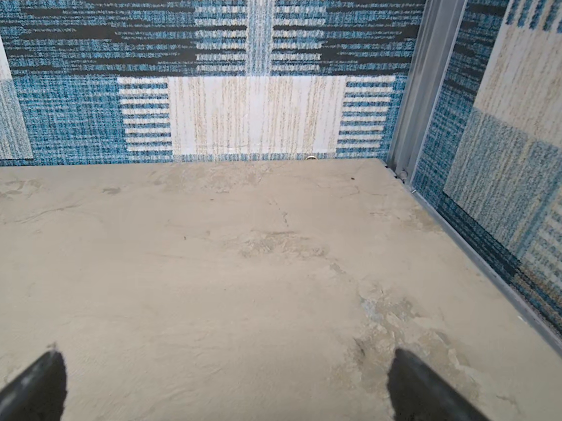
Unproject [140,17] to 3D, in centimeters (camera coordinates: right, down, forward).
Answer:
(-18.0, -23.2, 38.9)

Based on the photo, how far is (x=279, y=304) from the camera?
0.934ft

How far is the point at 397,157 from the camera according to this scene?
1.760 feet

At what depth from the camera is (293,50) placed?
0.449 meters

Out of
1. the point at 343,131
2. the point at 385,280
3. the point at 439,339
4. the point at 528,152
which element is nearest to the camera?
the point at 439,339

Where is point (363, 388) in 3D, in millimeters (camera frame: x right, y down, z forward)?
(51, 109, 240)

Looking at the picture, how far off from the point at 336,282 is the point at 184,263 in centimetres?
13.8

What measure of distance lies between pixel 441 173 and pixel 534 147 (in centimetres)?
13.1

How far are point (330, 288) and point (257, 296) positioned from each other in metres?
0.065

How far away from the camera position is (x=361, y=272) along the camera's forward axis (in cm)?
32.5

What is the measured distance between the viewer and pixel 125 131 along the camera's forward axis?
0.457 m

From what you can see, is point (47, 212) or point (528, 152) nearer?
point (47, 212)

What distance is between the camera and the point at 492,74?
399 mm

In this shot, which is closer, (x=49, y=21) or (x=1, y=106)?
(x=49, y=21)

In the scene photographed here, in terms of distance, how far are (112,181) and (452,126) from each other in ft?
1.462

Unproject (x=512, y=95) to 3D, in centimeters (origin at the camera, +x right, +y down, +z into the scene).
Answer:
(23.3, -11.3, 37.8)

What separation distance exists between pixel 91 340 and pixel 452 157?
0.455 m

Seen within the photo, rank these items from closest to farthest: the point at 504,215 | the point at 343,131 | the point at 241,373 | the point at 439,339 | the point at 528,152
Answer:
the point at 241,373 < the point at 439,339 < the point at 528,152 < the point at 504,215 < the point at 343,131

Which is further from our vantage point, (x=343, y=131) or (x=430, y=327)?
(x=343, y=131)

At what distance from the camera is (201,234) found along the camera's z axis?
1.120 ft

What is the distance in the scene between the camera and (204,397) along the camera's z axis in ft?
0.713

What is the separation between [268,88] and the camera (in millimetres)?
469

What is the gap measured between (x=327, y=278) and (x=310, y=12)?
320mm
